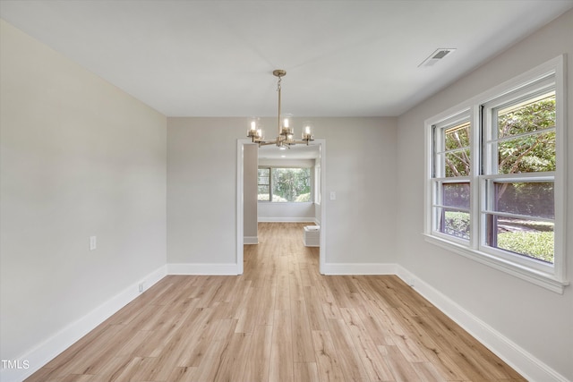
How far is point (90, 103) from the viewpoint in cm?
245

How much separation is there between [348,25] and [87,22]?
173 centimetres

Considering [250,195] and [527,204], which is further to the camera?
[250,195]

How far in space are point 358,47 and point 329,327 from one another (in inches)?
96.9

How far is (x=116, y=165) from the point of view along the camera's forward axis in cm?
280

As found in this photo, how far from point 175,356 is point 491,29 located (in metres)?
3.31

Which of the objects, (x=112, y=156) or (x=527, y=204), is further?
(x=112, y=156)

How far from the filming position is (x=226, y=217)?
3.97 meters

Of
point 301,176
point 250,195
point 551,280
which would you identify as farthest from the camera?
point 301,176

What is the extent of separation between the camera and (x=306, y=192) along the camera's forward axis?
10094 mm

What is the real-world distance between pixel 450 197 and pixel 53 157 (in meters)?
3.77

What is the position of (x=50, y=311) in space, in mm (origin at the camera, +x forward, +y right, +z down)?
(2025, -1837, 941)

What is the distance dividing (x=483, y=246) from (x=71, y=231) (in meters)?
3.59

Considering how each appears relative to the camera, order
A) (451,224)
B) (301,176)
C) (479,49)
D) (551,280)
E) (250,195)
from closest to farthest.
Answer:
(551,280), (479,49), (451,224), (250,195), (301,176)

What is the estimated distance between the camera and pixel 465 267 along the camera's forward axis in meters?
2.50

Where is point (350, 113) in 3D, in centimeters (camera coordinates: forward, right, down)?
(376, 93, -113)

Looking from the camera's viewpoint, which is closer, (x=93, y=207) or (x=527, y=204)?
(x=527, y=204)

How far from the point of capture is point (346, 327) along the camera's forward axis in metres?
2.47

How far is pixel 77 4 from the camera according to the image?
1538 mm

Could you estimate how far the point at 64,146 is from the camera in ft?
7.09

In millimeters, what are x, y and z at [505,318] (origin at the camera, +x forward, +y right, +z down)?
(2037, 1714, 1003)

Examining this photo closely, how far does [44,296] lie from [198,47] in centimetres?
223

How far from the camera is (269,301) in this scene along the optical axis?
3066 millimetres
